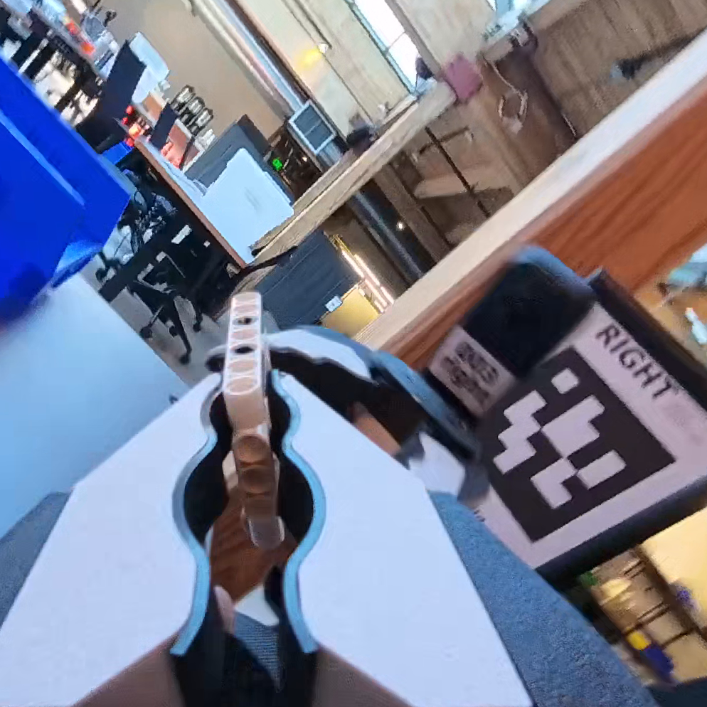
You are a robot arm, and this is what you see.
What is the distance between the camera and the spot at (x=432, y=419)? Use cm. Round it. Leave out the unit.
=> 27
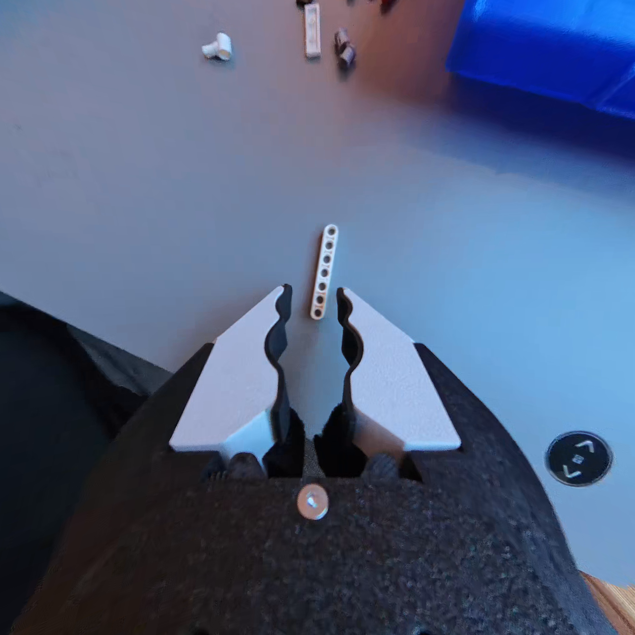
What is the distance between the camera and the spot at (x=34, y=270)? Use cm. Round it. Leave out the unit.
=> 19
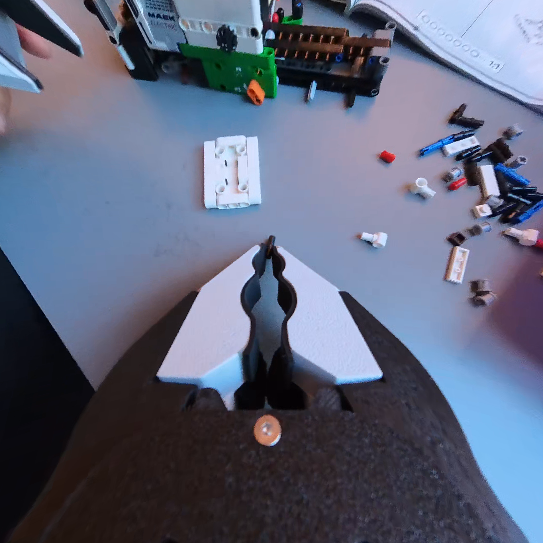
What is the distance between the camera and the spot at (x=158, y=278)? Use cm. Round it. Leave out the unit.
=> 16
